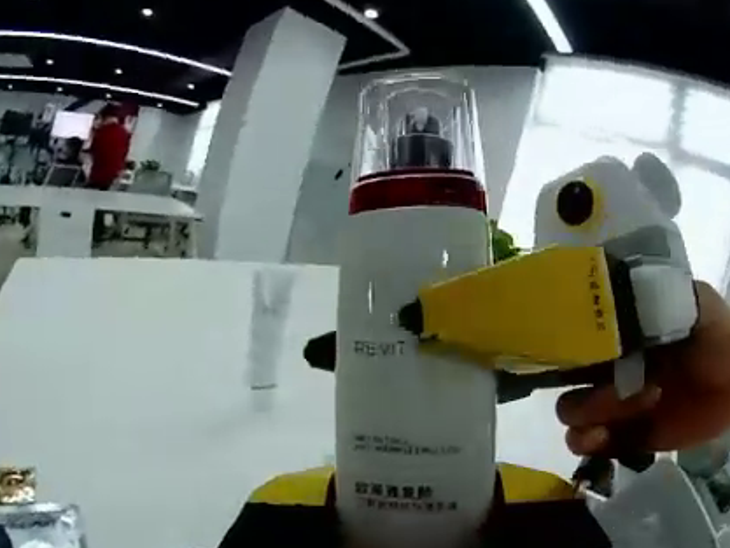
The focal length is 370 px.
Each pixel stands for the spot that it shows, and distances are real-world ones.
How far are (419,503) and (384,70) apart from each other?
4.058 metres

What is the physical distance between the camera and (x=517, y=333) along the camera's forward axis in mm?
69

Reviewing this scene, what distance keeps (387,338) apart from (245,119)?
9.563 feet

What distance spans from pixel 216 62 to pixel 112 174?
2128mm

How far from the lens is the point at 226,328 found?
69.4 cm

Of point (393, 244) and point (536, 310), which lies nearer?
point (536, 310)

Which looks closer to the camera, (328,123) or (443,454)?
(443,454)

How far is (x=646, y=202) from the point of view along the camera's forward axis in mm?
130

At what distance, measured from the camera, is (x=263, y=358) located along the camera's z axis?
1.480 feet

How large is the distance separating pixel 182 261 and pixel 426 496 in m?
1.174

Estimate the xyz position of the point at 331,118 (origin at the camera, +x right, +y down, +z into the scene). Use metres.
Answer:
(-0.404, -1.743, 3.889)

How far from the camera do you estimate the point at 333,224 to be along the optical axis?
11.981 feet

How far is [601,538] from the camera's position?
0.168ft

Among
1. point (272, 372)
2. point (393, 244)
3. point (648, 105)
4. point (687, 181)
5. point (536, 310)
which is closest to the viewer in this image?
point (536, 310)

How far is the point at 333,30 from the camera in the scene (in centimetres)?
276.0

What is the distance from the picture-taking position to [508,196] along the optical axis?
2619mm

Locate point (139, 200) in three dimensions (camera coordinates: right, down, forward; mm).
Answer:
(-1781, -594, 2477)

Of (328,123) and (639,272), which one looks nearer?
(639,272)

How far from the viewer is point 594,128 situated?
2180mm

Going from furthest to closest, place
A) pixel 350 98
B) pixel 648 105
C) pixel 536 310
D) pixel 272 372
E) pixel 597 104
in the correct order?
pixel 350 98 > pixel 597 104 > pixel 648 105 > pixel 272 372 > pixel 536 310

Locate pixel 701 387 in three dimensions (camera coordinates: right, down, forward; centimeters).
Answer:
(15.6, 5.1, 11.4)

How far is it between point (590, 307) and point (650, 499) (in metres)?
0.285

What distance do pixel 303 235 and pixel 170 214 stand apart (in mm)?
1833
